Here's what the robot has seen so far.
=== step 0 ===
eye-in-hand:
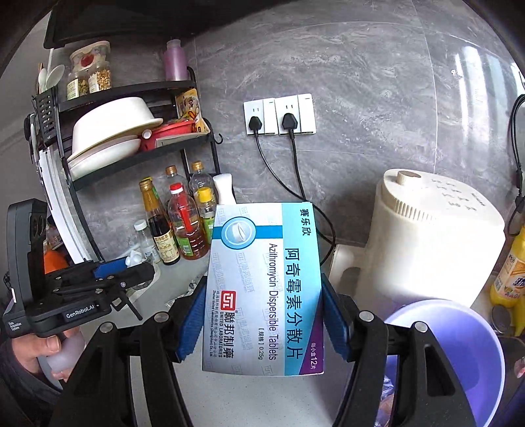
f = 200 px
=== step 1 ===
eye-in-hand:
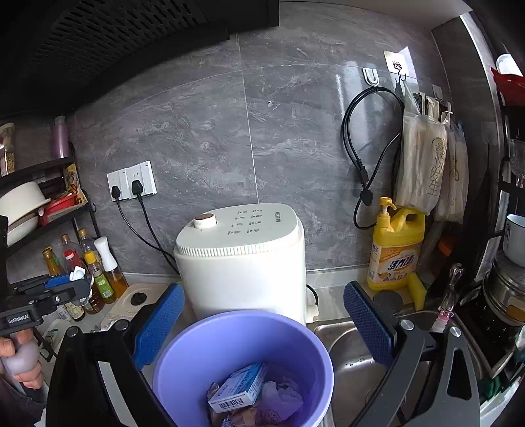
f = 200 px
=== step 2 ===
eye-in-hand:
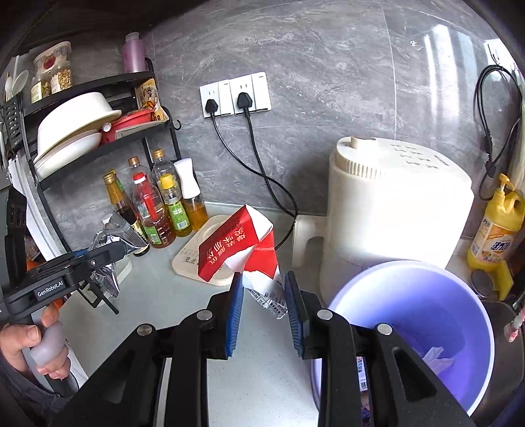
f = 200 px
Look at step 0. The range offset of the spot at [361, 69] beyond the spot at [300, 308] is 16 cm.
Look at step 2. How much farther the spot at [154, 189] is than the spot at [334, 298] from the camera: 30 cm.
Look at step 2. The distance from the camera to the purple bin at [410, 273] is 17 cm.
